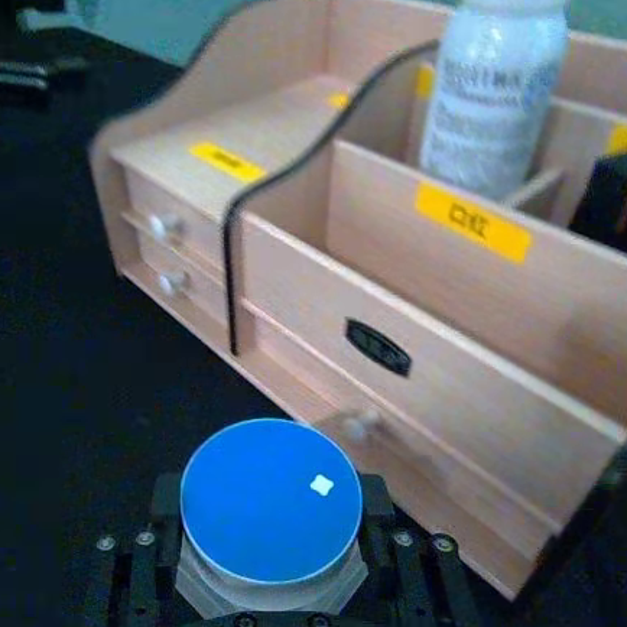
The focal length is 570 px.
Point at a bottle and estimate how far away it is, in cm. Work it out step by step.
Pixel: (504, 42)
Endpoints: (439, 56), (553, 90)
Size in the image = √((553 − 439)² + (90 − 56)²) = 119 px
True size ≈ 4.3 cm
Depth = focal length × true size ÷ size in the image = 570 × 4.3 ÷ 119 = 20.6 cm
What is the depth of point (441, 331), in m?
0.185
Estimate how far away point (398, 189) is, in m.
0.243
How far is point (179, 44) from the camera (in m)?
0.650
